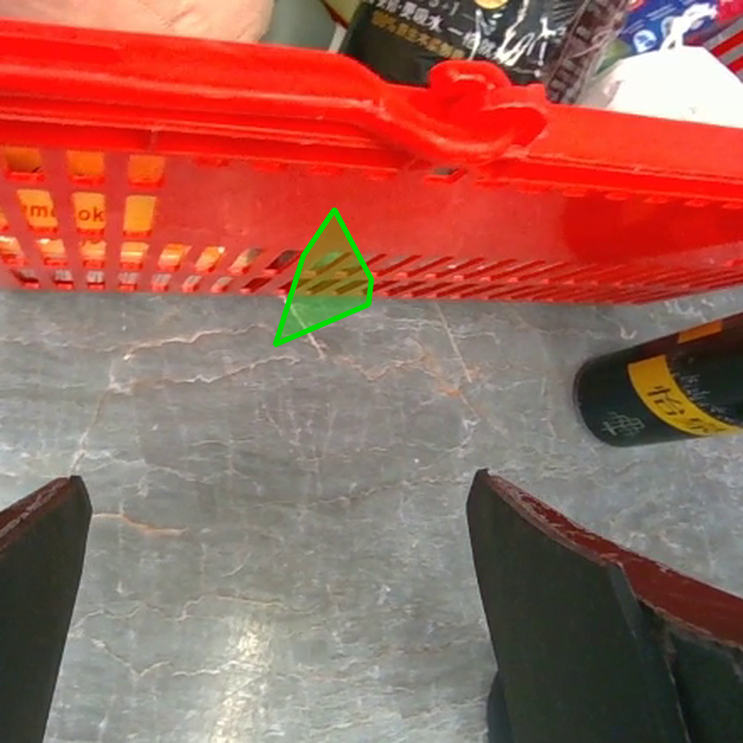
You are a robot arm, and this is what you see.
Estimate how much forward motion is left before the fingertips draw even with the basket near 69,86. 3.8 cm
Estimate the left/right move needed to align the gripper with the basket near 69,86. left 3.5 cm
